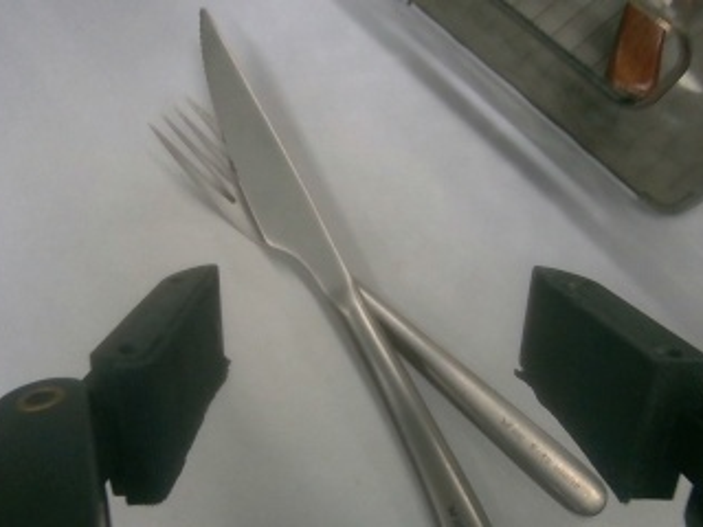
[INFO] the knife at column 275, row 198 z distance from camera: 16.6 centimeters
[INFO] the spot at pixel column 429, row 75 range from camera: 19.2 centimeters
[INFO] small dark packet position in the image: not in this picture
